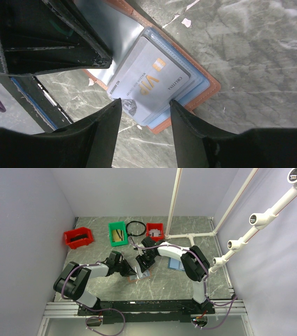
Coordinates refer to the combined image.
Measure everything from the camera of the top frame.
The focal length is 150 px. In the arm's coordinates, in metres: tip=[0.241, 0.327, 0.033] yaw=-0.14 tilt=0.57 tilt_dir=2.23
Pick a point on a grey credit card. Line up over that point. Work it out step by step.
Grey credit card: pixel (150, 80)
Spot straight below the gripper: (148, 98)
Offset right in the image ≈ 0.003 m
Offset up in the image ≈ 0.022 m
Image right, in the arm's axes = (cos(yaw), sin(yaw)) = (cos(-0.14), sin(-0.14)) = (0.990, -0.140)
Image up, in the arm's axes = (-sin(yaw), cos(yaw)) = (0.140, 0.990)
Move = offset right * image right + offset up * image up = 0.003 * (0.990, -0.140) + 0.022 * (0.140, 0.990) = (0.006, 0.021) m
New position = tip + move = (0.241, 0.327) + (0.006, 0.021) = (0.247, 0.348) m
Distance to move = sqrt(0.006^2 + 0.021^2) = 0.022 m
Lined up already (within 0.02 m)? 0.022 >= 0.02, so no
